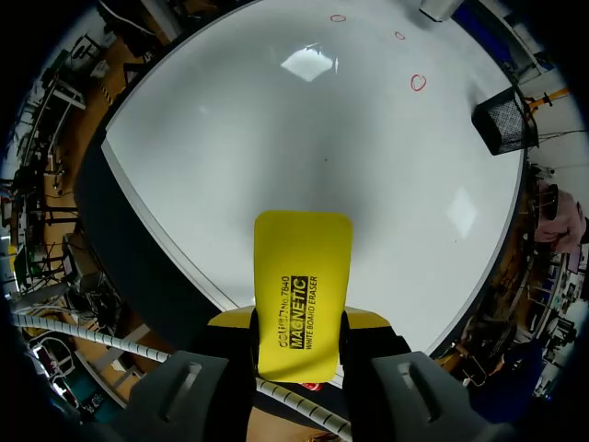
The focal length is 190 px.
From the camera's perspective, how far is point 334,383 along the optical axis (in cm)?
18.0

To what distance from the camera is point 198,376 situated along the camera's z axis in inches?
1.67

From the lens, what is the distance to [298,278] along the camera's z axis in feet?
0.279

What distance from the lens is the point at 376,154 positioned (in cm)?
17.0

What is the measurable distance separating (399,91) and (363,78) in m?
0.047

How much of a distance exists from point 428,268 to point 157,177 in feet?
1.027

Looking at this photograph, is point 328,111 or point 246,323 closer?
point 246,323

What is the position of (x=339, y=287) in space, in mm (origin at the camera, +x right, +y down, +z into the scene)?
(19, 29, 86)

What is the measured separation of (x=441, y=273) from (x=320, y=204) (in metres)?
0.164

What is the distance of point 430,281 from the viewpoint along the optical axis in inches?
6.96

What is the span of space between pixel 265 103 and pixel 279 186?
90 mm

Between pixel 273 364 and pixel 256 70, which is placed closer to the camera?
pixel 273 364

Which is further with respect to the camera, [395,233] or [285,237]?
[395,233]

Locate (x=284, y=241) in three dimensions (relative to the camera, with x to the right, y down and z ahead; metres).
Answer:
(-0.006, 0.007, 0.086)

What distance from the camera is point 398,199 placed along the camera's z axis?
172mm

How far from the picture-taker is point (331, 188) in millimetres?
171

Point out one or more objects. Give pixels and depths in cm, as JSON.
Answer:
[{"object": "eraser", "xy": [305, 268], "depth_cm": 8.5}]

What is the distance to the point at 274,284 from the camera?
0.085 metres
